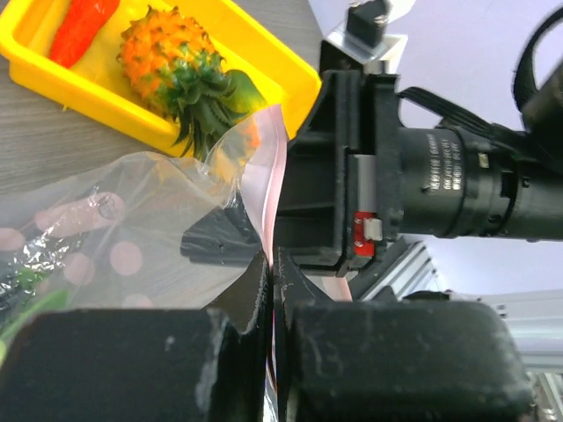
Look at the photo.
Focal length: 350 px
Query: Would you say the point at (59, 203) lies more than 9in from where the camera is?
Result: Yes
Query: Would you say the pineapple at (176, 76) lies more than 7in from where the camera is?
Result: Yes
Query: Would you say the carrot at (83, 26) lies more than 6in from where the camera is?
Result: Yes
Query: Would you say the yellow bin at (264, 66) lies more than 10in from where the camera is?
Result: Yes
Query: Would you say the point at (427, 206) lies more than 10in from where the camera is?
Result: No
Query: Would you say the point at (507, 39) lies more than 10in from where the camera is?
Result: Yes
